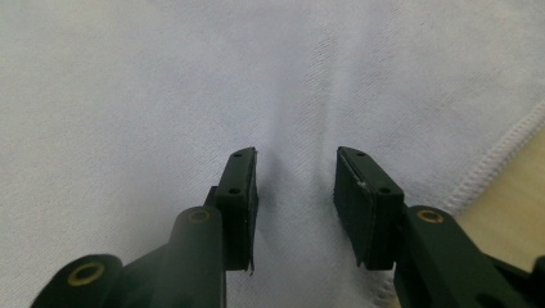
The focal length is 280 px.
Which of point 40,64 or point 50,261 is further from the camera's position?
point 40,64

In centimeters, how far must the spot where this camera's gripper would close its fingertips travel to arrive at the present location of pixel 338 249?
3.8

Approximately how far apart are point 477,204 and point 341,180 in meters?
0.07

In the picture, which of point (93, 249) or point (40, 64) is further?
point (40, 64)

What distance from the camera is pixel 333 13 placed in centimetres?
17.4

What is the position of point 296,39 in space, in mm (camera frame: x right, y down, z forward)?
(15, -71, 172)

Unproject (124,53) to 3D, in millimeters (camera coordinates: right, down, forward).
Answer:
(-100, -68, 188)

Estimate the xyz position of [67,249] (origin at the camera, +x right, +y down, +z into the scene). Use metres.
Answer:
(-0.106, 0.050, 0.144)

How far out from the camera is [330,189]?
4.85 inches

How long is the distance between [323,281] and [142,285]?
0.273 ft

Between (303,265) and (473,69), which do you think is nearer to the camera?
(303,265)

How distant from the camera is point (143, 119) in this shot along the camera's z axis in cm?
17.2

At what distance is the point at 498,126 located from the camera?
0.14 m

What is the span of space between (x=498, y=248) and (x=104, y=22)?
0.27 m

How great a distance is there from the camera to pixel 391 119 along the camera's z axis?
5.59 inches

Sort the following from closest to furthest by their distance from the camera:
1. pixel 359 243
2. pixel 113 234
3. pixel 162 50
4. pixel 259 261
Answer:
pixel 359 243
pixel 259 261
pixel 113 234
pixel 162 50

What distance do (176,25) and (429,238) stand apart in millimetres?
193

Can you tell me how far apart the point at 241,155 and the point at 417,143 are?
0.294 ft

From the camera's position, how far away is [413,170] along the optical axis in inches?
4.77

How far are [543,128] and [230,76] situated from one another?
0.17 m

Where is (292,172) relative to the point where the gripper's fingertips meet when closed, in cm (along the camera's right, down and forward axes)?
(0.1, 0.2, 1.9)

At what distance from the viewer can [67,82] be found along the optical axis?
187mm

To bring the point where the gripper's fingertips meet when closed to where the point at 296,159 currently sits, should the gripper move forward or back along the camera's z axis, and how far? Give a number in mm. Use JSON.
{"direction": "forward", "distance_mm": 22}

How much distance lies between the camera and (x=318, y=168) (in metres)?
0.13

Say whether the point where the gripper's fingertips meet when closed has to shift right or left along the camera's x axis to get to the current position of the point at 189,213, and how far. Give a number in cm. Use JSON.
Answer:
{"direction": "left", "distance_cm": 3.0}

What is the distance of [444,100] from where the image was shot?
14.6 centimetres

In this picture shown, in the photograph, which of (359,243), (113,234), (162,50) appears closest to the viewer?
(359,243)
